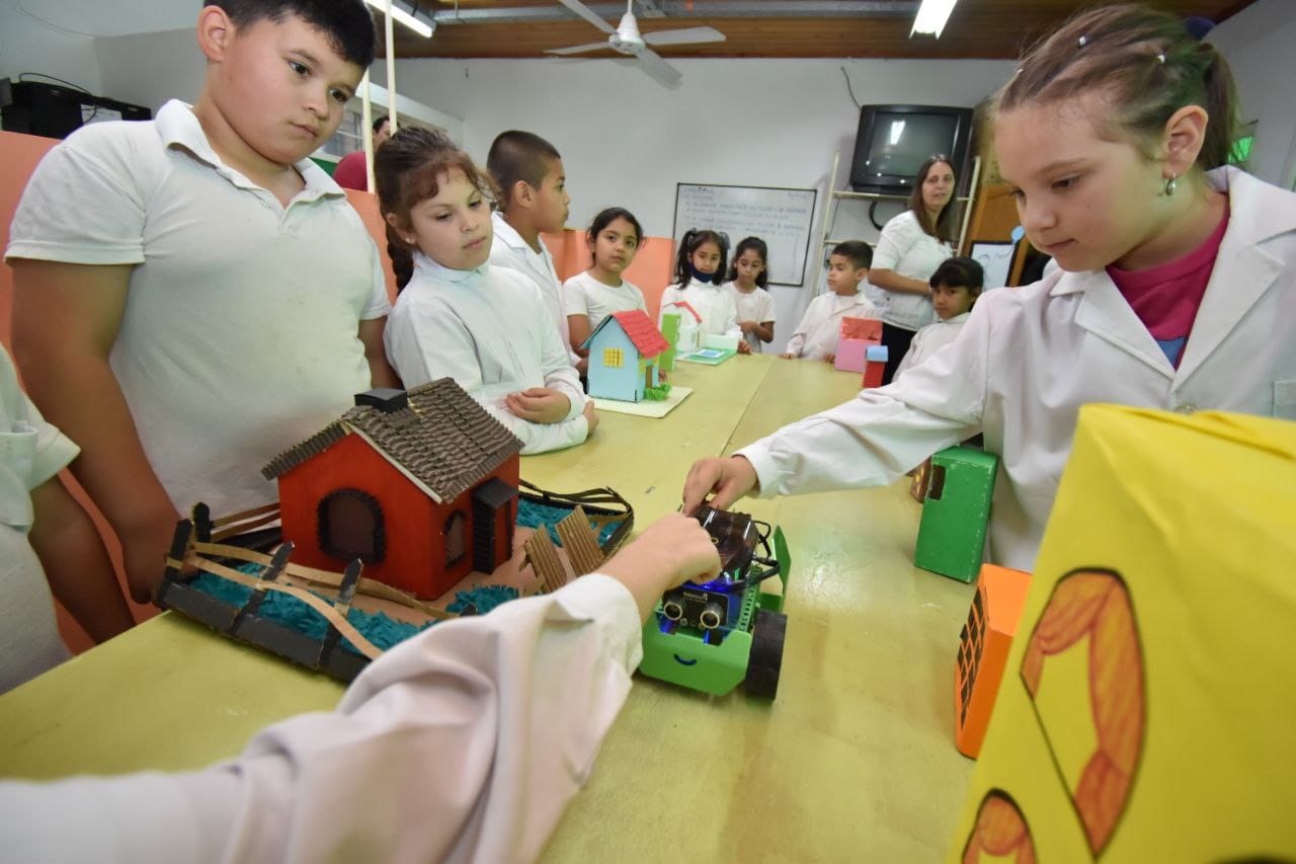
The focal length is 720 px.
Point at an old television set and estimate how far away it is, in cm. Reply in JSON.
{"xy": [907, 146], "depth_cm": 347.5}
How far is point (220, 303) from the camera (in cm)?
82.0
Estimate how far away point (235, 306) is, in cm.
82.8
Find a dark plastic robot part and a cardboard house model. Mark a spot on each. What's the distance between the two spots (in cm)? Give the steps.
Dark plastic robot part: pixel (766, 654), depth ≈ 63.7 cm
Cardboard house model: pixel (405, 489), depth ≈ 68.6 cm
Gap across the image ≈ 36.3 cm
Depth gap = 68.6 − 63.7 = 4.9 cm
Straight-line distance = √(gap across the image² + depth gap²) = √(36.3² + 4.9²) = 36.6 cm
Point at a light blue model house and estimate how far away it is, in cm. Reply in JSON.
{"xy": [625, 357], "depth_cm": 150.2}
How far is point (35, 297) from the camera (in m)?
0.74
